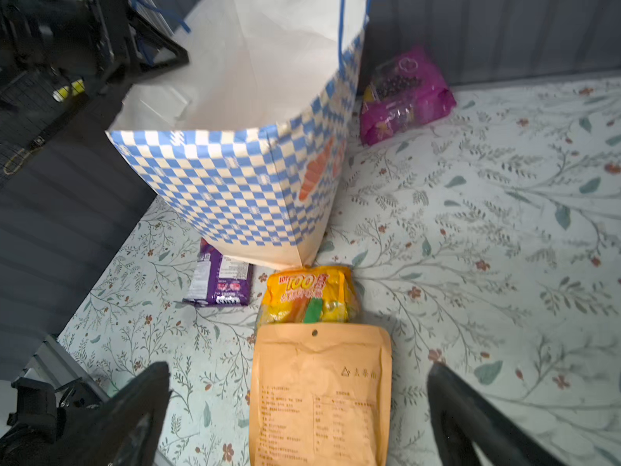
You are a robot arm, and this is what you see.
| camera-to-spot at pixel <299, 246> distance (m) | 0.35 |
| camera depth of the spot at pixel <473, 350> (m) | 0.31 |
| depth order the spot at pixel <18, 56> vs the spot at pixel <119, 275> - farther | spot at pixel <119, 275> |
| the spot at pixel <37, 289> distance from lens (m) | 0.56 |
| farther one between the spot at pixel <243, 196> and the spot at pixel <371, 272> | spot at pixel <371, 272> |
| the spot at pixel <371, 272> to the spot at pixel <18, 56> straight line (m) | 0.42 |
